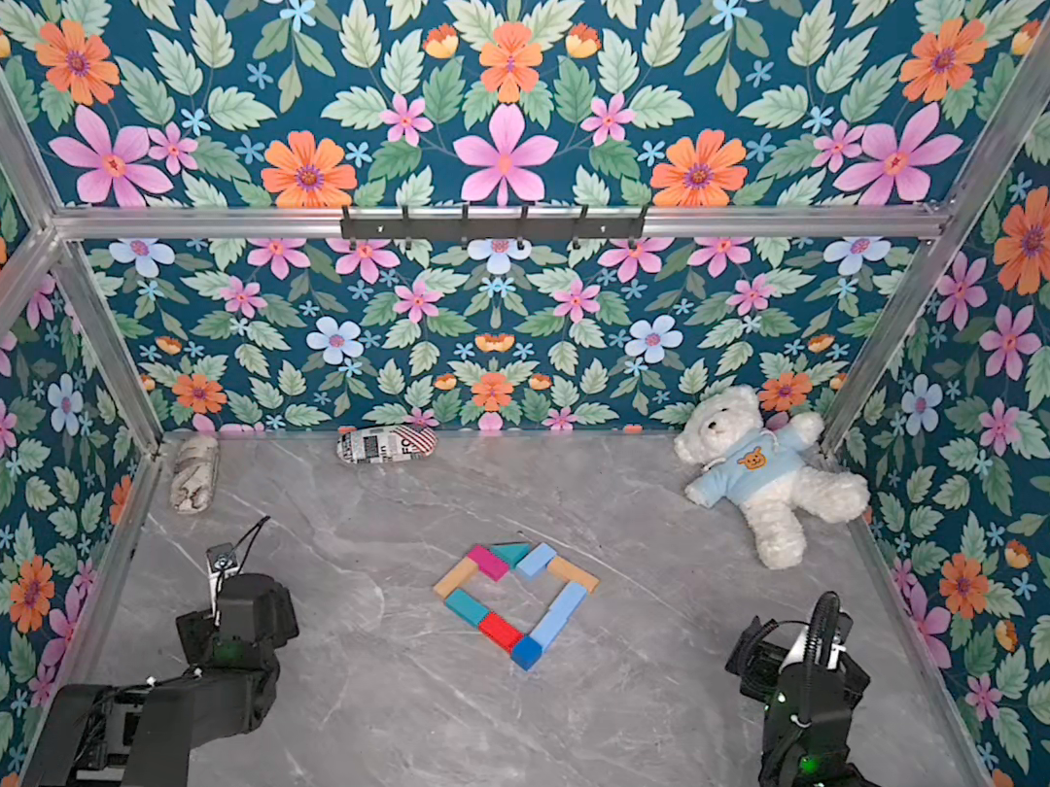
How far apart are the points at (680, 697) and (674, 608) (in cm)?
13.3
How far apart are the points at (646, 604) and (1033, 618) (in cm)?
45.0
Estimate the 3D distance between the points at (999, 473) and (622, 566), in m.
0.48
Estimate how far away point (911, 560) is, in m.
1.06
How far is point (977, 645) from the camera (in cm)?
93.5
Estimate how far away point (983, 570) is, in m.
0.92
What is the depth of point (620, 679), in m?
0.95
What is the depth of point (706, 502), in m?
1.12
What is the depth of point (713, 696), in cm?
92.7
